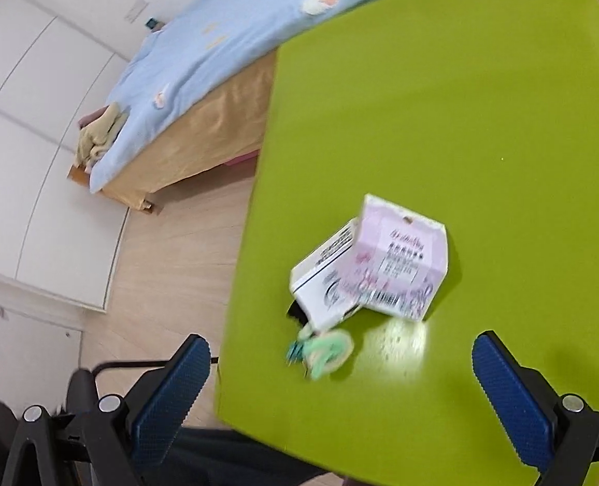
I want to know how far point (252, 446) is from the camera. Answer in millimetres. 357 millimetres
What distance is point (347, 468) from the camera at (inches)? 7.8 inches
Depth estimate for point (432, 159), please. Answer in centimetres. 23.9 centimetres
